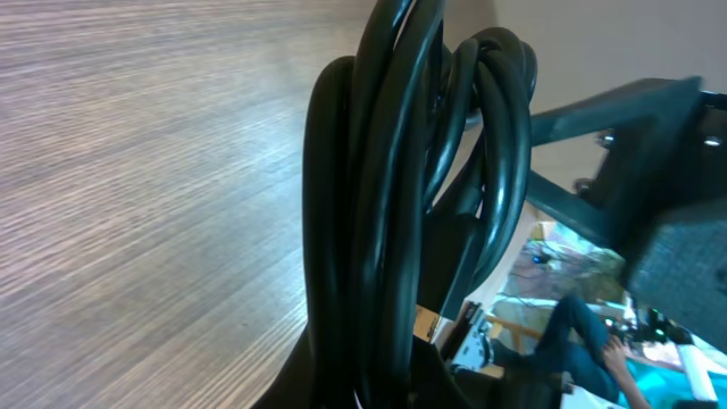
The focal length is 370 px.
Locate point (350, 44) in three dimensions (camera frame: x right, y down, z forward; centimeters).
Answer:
(-1.6, -18.1, 41.4)

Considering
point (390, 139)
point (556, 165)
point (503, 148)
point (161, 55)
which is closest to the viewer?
point (390, 139)

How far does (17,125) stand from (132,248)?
9.3 centimetres

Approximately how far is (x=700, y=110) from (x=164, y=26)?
1.041ft

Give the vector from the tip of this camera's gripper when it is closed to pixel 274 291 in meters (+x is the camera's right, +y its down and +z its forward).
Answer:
(-0.079, 0.043, 0.233)

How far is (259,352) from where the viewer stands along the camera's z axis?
0.31 meters

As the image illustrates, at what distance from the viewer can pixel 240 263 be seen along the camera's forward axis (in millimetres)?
305

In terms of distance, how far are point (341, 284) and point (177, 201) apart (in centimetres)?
24.2

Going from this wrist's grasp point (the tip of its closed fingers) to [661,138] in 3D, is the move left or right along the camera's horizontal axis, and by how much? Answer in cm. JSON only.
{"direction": "right", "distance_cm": 11.1}

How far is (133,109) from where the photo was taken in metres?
0.25

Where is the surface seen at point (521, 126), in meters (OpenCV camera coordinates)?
(0.039, -0.019, 0.090)

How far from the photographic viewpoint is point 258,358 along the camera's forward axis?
314 millimetres

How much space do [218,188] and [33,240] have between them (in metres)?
0.12

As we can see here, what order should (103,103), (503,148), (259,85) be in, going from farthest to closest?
1. (259,85)
2. (103,103)
3. (503,148)

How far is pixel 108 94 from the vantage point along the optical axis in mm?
240

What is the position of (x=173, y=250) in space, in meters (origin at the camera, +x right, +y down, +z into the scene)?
(-0.139, 0.033, 0.266)

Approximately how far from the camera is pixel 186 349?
270mm

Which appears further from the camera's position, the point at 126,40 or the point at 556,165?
the point at 556,165

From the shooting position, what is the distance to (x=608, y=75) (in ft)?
2.22

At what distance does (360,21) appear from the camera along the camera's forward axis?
0.43m

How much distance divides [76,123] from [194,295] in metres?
0.14

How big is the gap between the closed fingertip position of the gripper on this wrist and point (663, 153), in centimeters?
13.3

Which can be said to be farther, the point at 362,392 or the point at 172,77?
the point at 172,77

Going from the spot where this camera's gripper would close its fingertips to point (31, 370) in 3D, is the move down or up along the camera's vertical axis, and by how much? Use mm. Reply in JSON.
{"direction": "down", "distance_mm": 60}

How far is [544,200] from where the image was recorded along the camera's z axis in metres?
0.14

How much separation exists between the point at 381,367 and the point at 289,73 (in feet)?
1.08

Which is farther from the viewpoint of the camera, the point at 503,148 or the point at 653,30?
the point at 653,30
